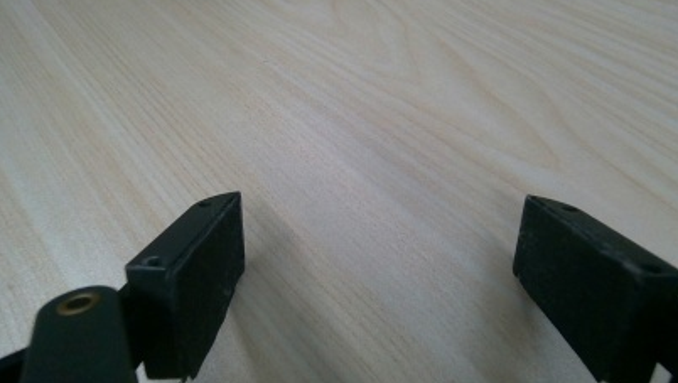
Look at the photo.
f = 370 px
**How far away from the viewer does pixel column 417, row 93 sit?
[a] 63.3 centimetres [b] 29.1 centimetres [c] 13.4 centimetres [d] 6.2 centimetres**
c

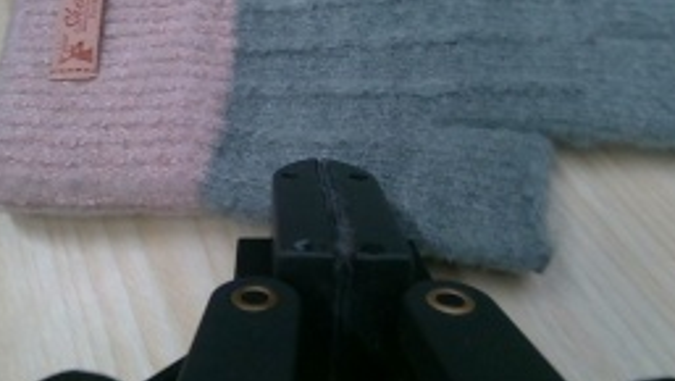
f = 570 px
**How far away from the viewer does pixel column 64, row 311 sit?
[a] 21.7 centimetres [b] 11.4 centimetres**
b

